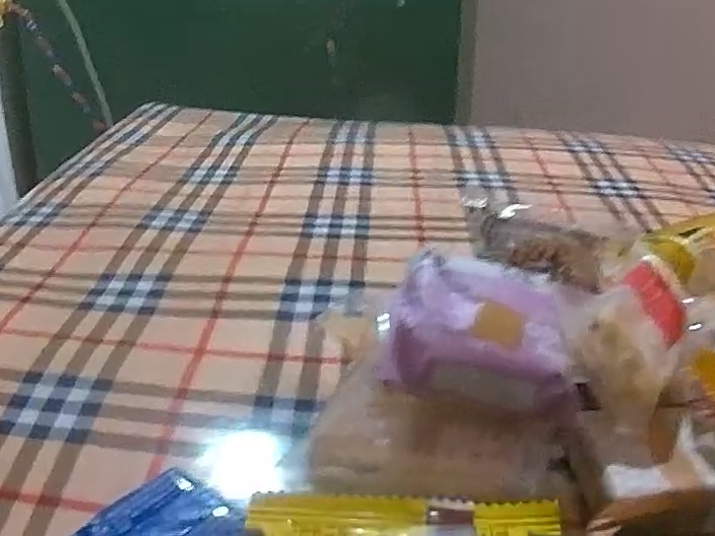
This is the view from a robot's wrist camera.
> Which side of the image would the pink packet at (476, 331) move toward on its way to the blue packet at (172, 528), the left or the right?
left
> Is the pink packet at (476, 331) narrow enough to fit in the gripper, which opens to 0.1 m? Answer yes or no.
Yes.
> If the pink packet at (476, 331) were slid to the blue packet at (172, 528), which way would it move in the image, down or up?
down
